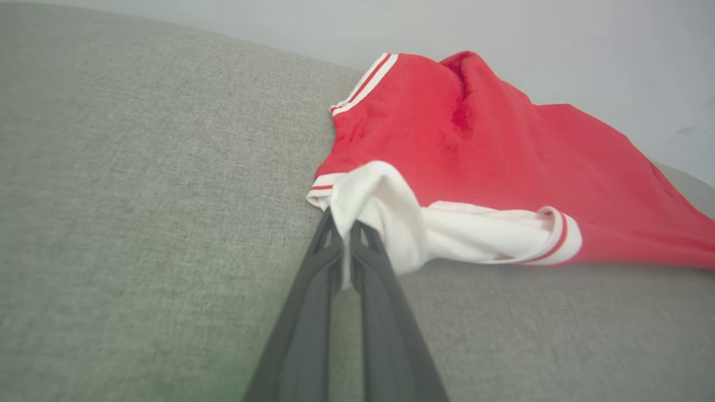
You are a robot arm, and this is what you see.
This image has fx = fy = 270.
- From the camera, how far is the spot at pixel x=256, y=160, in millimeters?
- 168 millimeters
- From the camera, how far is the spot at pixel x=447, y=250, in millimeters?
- 145 millimeters
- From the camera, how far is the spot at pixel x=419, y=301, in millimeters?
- 137 millimeters
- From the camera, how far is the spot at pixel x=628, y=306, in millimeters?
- 177 millimeters
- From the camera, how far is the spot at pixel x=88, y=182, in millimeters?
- 132 millimeters
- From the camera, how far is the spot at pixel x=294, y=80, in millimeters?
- 239 millimeters
